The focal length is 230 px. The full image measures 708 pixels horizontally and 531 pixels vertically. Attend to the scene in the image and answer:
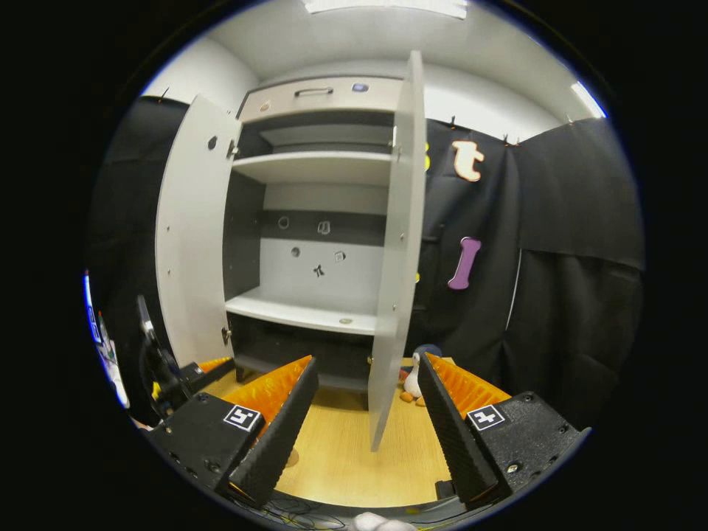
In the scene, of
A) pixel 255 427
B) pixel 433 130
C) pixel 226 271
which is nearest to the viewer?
pixel 255 427

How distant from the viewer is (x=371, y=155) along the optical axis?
0.44m

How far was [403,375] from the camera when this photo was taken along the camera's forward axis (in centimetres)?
66.3

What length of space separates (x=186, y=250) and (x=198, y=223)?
0.288ft

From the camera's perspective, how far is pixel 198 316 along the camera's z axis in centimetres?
46.3

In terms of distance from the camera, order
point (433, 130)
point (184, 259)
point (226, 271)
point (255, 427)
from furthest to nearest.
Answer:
1. point (433, 130)
2. point (226, 271)
3. point (184, 259)
4. point (255, 427)

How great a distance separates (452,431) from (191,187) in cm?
62.5

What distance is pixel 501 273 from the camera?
96.7cm

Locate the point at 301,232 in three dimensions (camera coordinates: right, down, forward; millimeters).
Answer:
(-196, -140, 811)

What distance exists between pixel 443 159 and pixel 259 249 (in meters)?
0.97

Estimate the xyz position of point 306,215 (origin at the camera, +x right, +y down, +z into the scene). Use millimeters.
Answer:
(-176, -211, 797)

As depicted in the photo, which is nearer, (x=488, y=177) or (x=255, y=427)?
(x=255, y=427)

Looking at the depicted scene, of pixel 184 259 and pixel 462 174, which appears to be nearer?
pixel 184 259

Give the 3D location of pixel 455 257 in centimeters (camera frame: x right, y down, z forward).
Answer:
(48.1, -4.9, 98.8)

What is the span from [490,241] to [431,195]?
399 millimetres

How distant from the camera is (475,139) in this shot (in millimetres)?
875

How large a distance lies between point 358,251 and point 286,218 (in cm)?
31.0

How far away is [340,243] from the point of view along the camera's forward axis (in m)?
0.80

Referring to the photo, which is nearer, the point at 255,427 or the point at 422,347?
the point at 255,427

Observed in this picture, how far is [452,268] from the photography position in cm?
99.7

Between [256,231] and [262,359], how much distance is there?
20.56 inches

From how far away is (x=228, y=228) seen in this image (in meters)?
0.60

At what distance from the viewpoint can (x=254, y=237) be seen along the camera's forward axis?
2.559 ft
